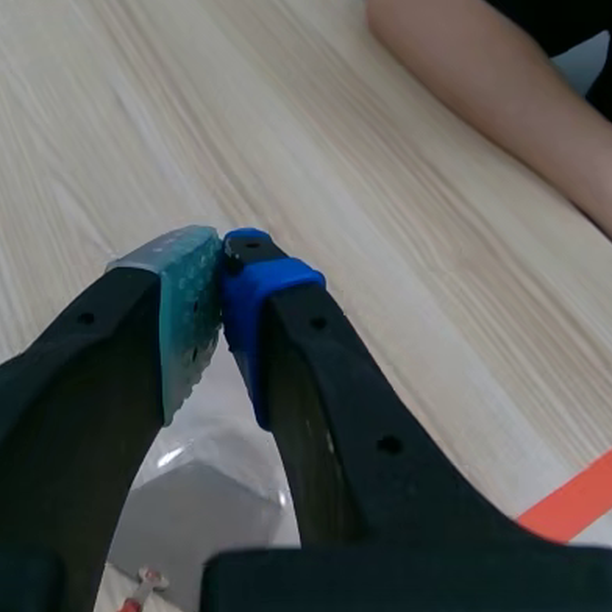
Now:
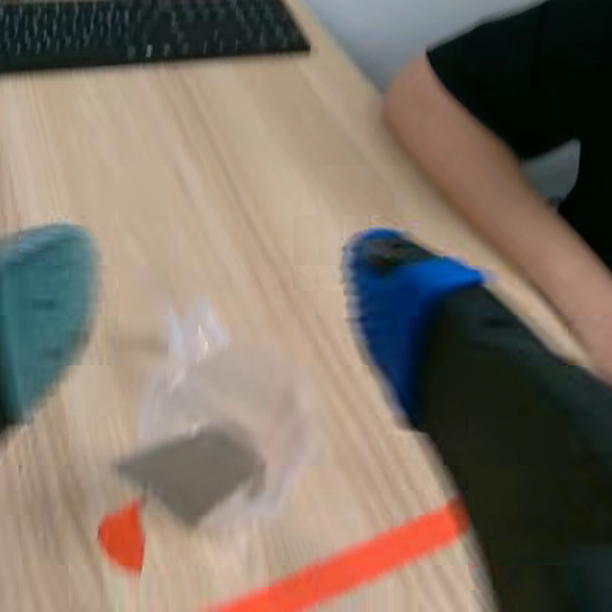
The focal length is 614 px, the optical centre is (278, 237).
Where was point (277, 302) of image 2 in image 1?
hidden
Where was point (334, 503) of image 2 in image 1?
hidden
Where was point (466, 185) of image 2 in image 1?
[485, 91]
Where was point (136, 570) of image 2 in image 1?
out of view
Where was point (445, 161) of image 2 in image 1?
[457, 64]
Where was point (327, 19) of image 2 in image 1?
out of view
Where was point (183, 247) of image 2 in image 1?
[135, 195]
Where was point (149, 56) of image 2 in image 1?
out of view
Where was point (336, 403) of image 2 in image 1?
hidden
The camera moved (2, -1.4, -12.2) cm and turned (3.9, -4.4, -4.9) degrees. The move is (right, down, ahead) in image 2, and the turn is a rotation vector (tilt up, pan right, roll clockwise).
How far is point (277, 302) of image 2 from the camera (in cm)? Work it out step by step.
In image 1: hidden, so can't triangulate
Depth by eye: about 47.7 cm
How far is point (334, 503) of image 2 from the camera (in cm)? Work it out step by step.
In image 1: hidden, so can't triangulate
Depth by eye: about 38.4 cm
